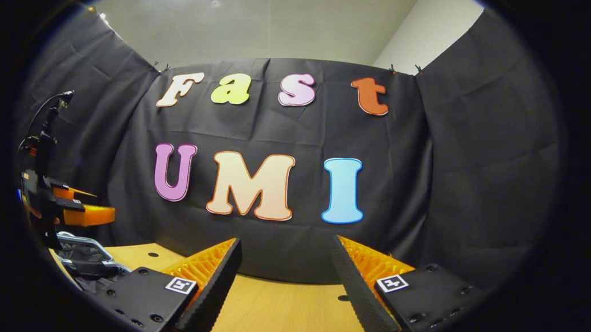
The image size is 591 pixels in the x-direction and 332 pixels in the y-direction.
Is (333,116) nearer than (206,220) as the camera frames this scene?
No

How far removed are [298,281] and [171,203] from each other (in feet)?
2.263

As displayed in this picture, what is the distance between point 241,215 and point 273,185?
0.194 metres

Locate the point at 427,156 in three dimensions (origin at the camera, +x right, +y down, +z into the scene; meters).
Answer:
(0.638, -0.045, 0.707)

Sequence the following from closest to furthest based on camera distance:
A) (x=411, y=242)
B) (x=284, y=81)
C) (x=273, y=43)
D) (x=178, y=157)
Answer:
(x=411, y=242)
(x=178, y=157)
(x=284, y=81)
(x=273, y=43)

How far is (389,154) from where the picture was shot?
0.744m

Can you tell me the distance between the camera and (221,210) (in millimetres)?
692

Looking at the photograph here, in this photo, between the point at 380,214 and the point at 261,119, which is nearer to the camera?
the point at 380,214

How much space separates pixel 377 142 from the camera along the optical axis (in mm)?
768

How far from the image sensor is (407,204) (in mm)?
680

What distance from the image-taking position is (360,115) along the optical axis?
0.814 m

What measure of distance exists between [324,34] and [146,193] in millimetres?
2514

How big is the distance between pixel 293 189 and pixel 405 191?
19.38 inches

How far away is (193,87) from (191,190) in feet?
2.378

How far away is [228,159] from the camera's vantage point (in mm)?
757

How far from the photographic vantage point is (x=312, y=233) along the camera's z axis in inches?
26.26

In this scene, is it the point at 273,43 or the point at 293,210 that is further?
the point at 273,43

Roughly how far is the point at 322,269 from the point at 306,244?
149mm

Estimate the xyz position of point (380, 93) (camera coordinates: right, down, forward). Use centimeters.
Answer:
(47.5, -44.6, 85.2)

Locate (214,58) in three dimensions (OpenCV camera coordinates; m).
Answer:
(-1.259, -1.918, 2.186)

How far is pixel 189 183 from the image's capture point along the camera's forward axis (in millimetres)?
722

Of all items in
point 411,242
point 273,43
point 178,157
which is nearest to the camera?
point 411,242

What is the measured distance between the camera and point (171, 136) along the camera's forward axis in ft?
2.588
